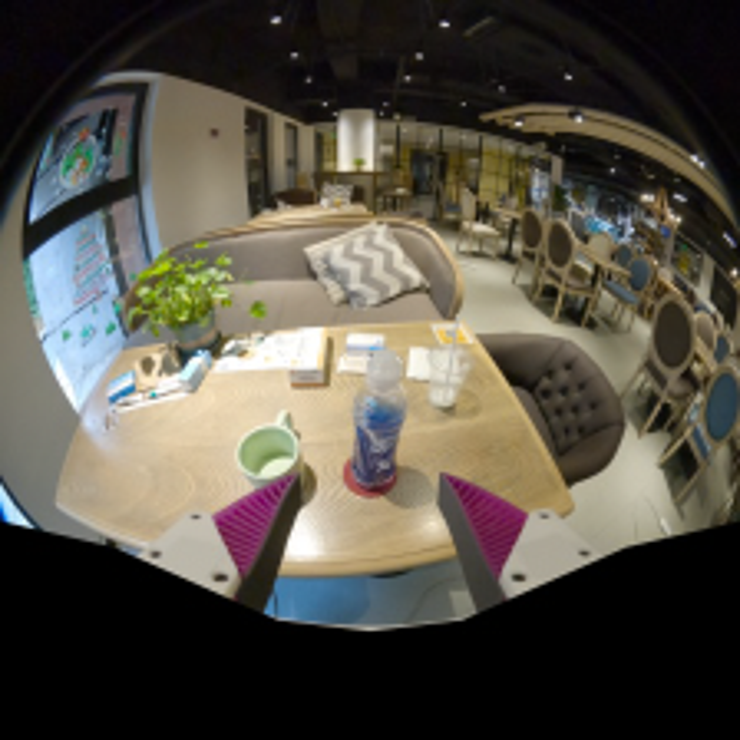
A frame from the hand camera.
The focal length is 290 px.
Give me the depth of the point at 272,298.
Answer:
1.430 m, roughly.
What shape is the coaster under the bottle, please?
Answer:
The coaster is round.
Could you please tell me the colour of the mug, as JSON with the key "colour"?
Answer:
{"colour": "light green"}
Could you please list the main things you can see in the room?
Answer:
I can see a table with a mug, a bottle, a clear cup and a potted plant on it, along with a sofa, a cushion and several chairs.
How far back from the lens is the spot at 345,229?
Answer:
About 1.513 m.
